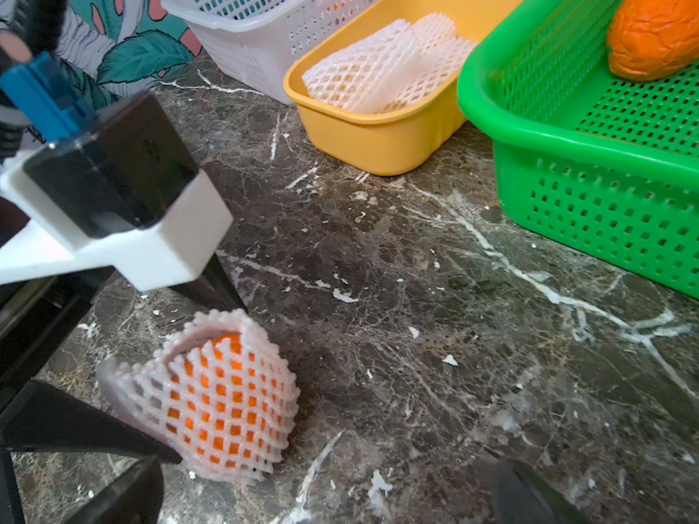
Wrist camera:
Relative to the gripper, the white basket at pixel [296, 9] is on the left.
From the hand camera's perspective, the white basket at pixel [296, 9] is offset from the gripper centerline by 0.161 metres up.
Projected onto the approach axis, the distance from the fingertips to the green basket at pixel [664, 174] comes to 0.077 metres.
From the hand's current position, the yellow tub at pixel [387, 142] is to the right.
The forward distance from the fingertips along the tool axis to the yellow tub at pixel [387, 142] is 0.231 metres.
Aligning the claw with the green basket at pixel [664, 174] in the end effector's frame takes 0.134 metres right and 0.063 metres up.
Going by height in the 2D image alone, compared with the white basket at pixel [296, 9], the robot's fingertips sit lower.
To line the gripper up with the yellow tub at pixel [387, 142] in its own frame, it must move 0.058 metres up.
